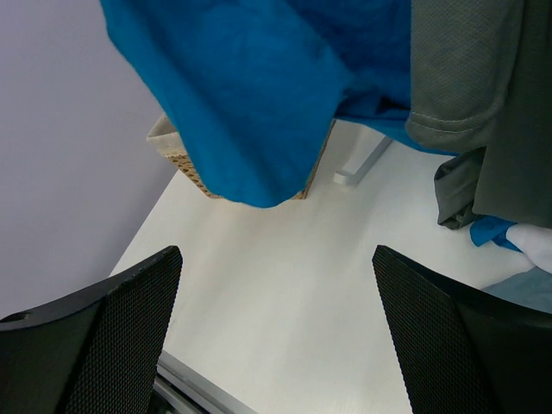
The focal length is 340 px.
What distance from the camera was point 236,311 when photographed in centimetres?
51.3

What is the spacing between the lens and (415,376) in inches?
4.18

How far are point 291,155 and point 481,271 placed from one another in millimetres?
249

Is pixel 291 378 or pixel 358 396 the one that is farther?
pixel 291 378

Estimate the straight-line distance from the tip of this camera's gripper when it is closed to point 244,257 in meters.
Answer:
0.426

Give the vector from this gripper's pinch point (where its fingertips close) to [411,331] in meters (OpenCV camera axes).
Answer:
(0.045, 0.020, -0.041)

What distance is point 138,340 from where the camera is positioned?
10.7 cm

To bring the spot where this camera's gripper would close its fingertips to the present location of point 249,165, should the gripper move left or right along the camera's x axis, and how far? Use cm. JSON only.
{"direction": "left", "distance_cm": 2.3}

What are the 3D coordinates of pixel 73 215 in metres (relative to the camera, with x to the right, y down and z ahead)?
(-0.447, 0.010, 0.727)

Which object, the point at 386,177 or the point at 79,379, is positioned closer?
the point at 79,379

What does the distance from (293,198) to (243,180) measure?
0.295m

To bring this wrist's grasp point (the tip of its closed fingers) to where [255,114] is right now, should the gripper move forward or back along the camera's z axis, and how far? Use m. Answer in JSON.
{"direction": "forward", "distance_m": 0.125}

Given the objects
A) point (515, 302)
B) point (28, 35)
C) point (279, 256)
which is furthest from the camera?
point (28, 35)

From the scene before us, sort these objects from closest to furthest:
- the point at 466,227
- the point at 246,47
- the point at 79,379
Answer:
the point at 79,379 → the point at 246,47 → the point at 466,227

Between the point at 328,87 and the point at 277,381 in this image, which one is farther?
the point at 277,381

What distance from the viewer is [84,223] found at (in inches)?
29.38

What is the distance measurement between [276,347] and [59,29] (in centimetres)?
73.2

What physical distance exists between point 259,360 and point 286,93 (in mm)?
345

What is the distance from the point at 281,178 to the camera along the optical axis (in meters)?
0.304

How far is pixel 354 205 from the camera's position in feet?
1.663

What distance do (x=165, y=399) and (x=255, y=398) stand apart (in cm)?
16.0

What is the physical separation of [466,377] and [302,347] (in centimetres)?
37.5

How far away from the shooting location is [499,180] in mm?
286

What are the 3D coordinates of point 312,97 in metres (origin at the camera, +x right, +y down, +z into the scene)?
(0.027, -0.091, 0.273)

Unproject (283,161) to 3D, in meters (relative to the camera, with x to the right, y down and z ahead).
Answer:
(0.003, -0.043, 0.299)

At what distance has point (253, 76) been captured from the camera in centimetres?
25.8

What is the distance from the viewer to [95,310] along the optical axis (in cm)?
8.3
